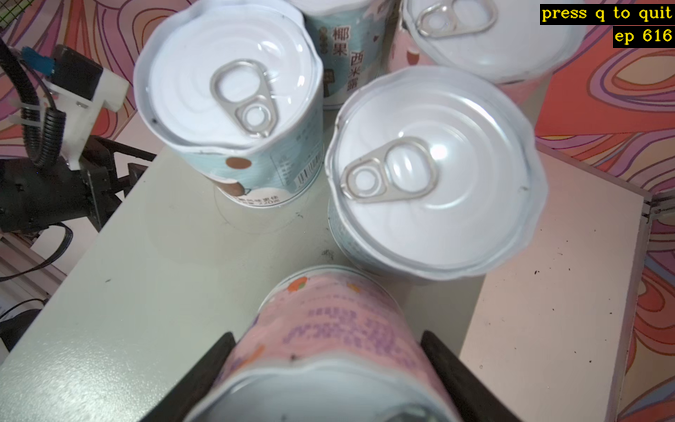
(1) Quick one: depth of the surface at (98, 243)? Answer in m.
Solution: 0.140 metres.
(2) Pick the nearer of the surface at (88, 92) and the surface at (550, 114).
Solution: The surface at (88, 92).
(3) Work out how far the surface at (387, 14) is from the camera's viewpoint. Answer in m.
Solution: 0.120 metres.
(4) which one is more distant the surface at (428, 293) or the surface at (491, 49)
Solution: The surface at (428, 293).
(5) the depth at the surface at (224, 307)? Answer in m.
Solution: 0.131 metres.
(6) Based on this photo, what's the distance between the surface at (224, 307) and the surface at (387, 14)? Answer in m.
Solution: 0.168 metres.
